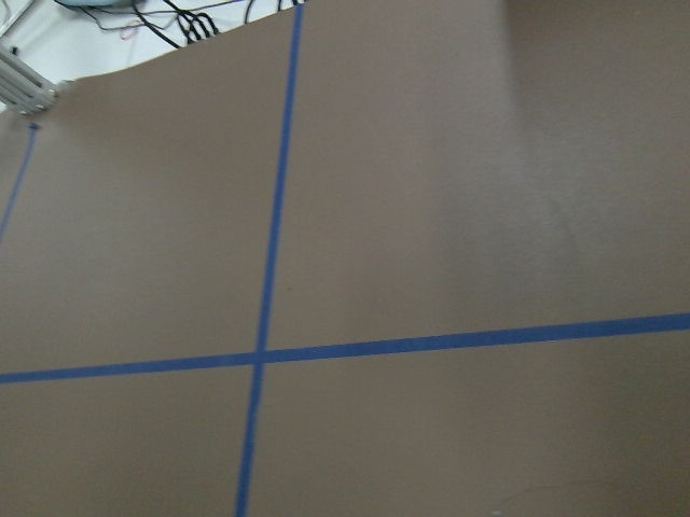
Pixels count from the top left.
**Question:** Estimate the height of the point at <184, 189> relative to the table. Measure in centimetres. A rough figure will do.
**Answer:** 0 cm

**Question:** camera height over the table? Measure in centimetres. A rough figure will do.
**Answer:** 35 cm

